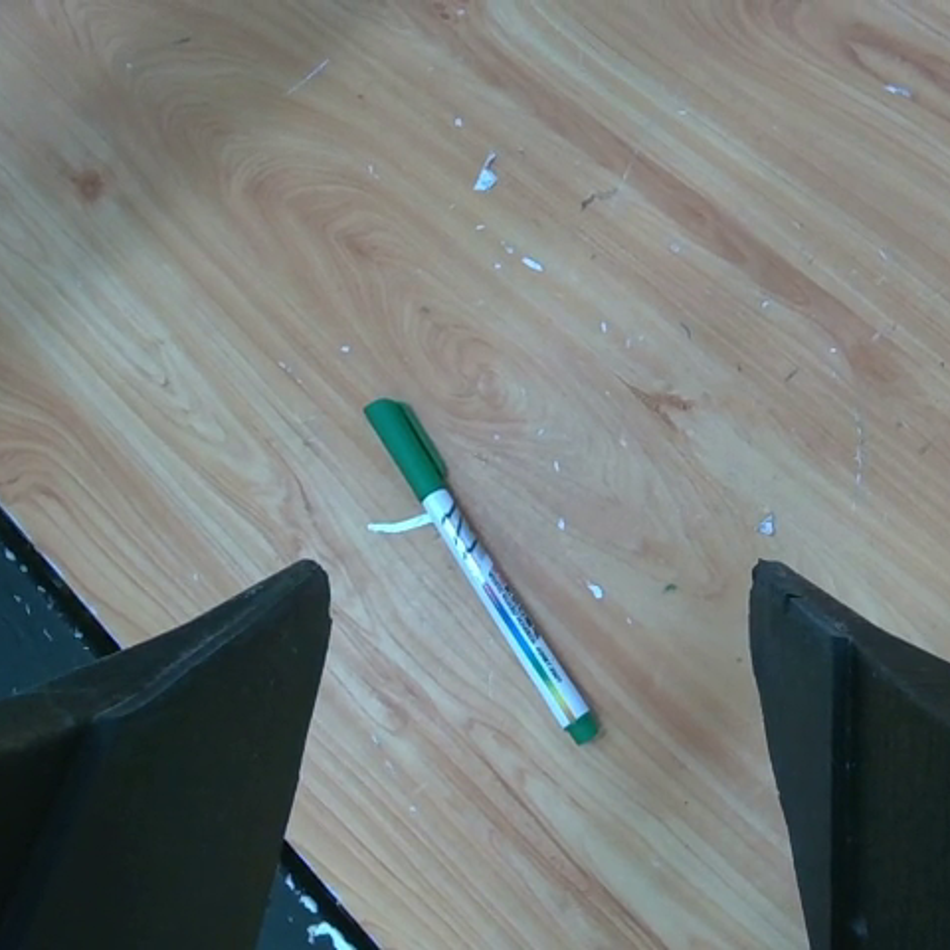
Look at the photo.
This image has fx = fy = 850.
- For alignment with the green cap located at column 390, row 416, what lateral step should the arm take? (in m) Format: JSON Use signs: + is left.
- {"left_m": 0.060}
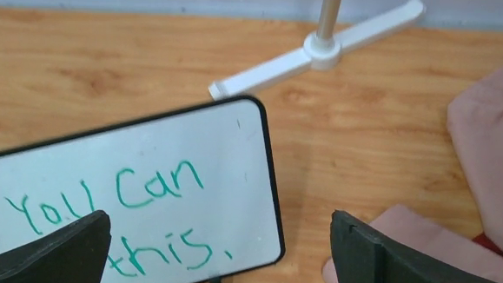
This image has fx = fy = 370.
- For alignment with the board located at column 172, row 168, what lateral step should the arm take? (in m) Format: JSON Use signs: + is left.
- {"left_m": 0.053}
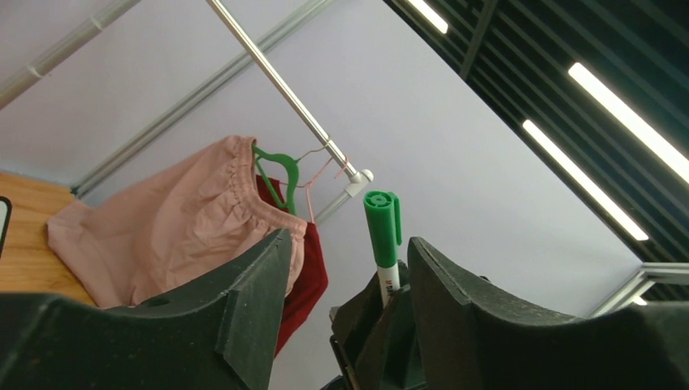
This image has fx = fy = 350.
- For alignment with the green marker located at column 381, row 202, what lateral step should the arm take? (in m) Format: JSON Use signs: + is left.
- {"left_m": -0.013}
